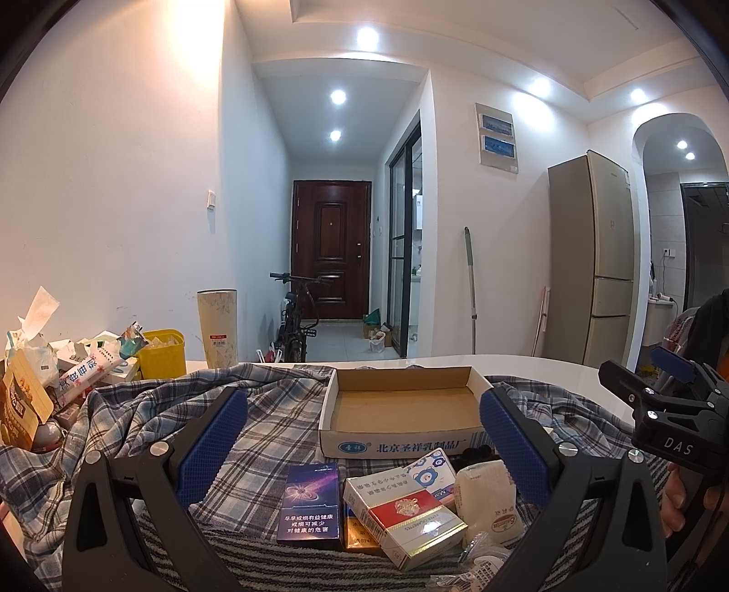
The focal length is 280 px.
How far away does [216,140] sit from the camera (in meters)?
1.13

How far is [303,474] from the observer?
0.752 feet

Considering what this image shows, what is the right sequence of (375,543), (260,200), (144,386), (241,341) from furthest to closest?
(260,200) > (241,341) > (144,386) > (375,543)

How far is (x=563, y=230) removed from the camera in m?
1.55

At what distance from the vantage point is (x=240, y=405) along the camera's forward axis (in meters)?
0.10

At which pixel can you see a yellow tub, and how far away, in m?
[162, 353], 0.383 m

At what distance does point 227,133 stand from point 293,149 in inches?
94.53

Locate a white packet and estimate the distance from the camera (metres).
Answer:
(486, 501), 0.161 metres

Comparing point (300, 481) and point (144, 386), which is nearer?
point (300, 481)

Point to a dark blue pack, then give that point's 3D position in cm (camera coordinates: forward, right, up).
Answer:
(311, 506), at (18.8, -4.4, -16.6)

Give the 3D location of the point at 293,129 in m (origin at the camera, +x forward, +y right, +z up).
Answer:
(2.685, -0.816, 2.047)

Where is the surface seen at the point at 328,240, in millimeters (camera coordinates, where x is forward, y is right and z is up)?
(4178, -539, 1024)

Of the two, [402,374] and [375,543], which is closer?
[375,543]

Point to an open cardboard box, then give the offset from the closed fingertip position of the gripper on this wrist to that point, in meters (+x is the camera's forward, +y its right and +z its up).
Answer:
(401, 405), offset (0.279, 0.058, -0.115)

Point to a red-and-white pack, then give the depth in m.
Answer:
(405,514), 0.158 m

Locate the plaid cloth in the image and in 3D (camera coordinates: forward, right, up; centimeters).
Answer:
(273, 418), at (36.6, -13.1, -16.0)

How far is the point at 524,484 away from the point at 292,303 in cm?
262.0

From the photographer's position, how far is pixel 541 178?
1.62 m

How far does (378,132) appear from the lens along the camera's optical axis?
2774 mm

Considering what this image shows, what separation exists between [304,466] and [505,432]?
22.4cm

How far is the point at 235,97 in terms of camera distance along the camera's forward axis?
120.9 cm

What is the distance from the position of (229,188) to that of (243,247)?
0.50 metres

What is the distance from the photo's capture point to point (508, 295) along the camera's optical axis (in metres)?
1.72
